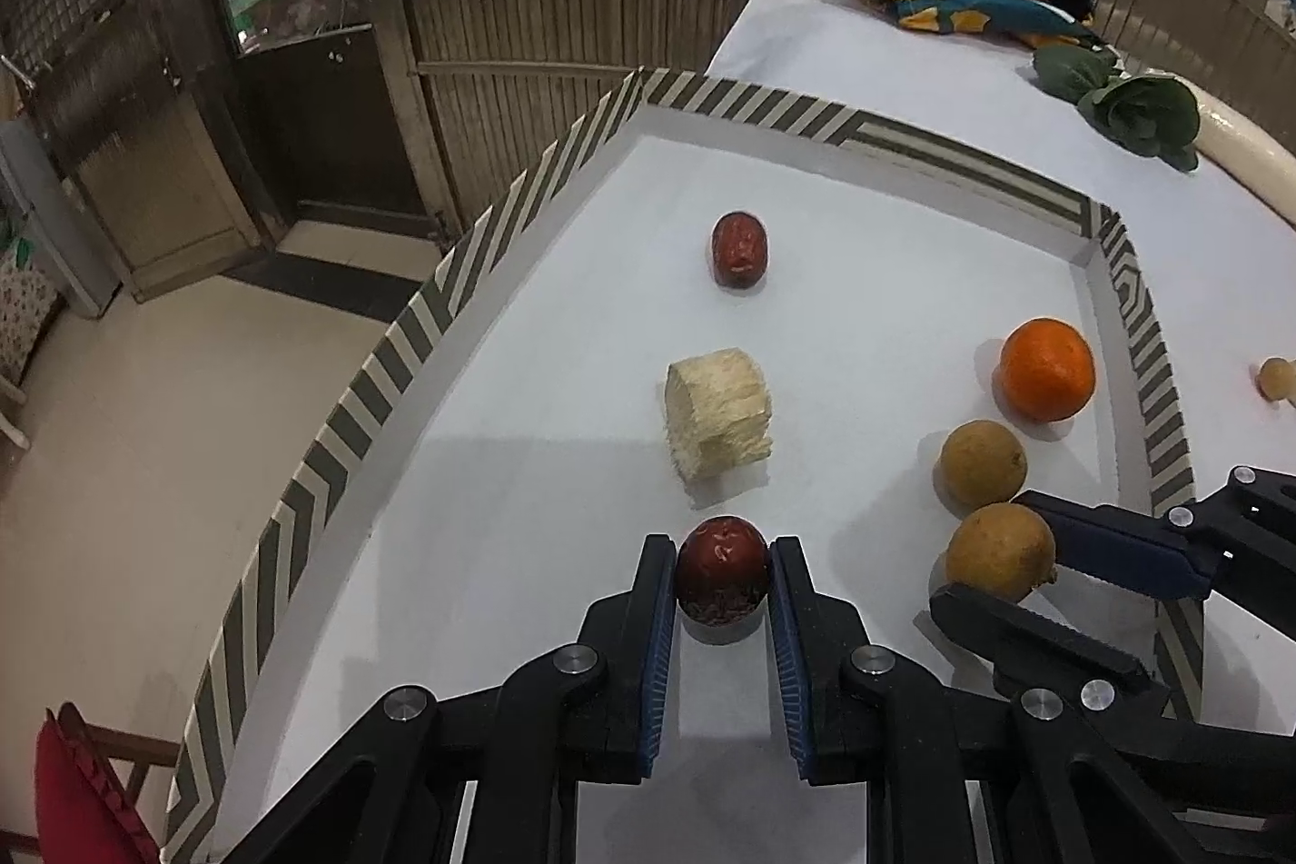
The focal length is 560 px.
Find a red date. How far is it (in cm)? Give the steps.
Pixel: (737, 242)
Opposite edges: (711, 250), (766, 250)
Size in the image = 766 − 711 = 55 px
Real size ≈ 1.9 cm
Depth = focal length × real size ÷ size in the image = 560 × 1.9 ÷ 55 = 19.3 cm
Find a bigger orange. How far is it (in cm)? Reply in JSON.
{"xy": [1045, 365], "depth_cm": 15.0}
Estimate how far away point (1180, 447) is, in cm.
12.8
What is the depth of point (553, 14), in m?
0.646
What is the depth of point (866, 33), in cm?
35.5
